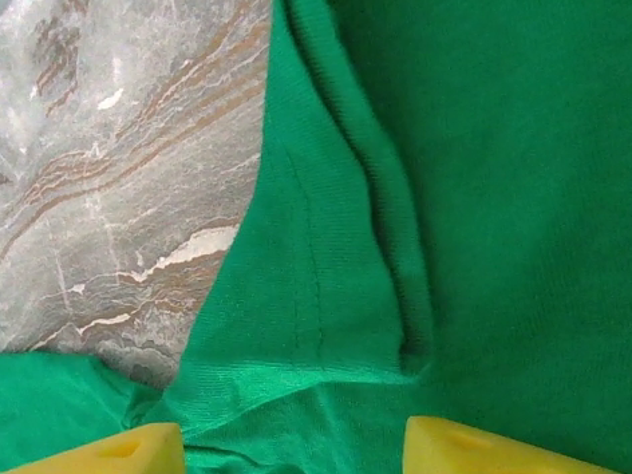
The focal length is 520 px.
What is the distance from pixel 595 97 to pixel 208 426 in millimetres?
108

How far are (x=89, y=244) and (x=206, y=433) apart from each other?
0.271ft

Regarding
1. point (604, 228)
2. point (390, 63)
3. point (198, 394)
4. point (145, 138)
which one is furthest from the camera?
point (145, 138)

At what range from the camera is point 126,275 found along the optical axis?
0.17 meters

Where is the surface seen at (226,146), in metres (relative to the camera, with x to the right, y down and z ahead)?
(-0.023, -0.023, 0.132)

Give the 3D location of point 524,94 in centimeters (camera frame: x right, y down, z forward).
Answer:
(3.4, -2.3, 8.8)

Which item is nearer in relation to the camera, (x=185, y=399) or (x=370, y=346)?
(x=370, y=346)

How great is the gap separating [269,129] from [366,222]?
3.2 cm

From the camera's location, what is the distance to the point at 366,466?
11.4 cm

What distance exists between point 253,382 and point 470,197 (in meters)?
0.06

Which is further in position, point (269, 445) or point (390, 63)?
point (269, 445)

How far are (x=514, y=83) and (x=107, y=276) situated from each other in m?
0.14

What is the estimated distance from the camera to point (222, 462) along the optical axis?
0.13 meters

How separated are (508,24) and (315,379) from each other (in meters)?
0.07

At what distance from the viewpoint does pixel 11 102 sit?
196 millimetres

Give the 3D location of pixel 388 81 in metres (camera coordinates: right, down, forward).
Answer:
(0.014, -0.030, 0.104)

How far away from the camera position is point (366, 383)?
0.11 meters

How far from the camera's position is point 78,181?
0.574ft

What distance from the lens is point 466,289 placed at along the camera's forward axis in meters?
0.10

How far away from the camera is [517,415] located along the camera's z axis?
9.6cm

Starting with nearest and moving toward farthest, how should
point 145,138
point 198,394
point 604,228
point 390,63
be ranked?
point 604,228 < point 390,63 < point 198,394 < point 145,138

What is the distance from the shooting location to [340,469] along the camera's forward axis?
0.387 ft

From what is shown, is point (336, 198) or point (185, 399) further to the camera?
point (185, 399)
